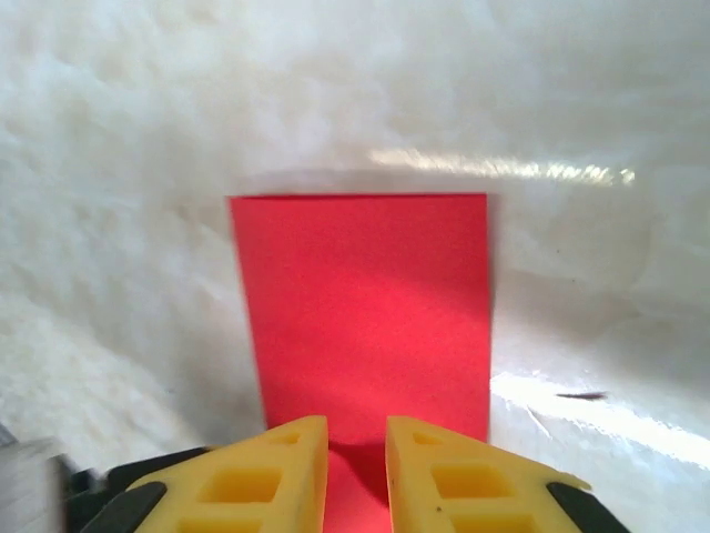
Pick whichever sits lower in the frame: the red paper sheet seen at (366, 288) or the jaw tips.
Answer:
The jaw tips
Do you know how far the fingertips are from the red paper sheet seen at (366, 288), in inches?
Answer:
Roughly 2.2 inches
